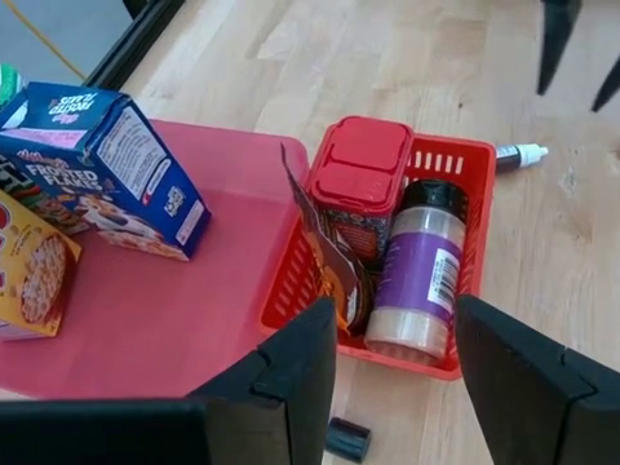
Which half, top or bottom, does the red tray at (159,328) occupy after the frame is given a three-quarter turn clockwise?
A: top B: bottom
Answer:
B: bottom
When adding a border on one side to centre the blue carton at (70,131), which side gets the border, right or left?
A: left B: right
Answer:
A: left
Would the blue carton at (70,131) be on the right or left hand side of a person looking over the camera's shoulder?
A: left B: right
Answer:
A: left
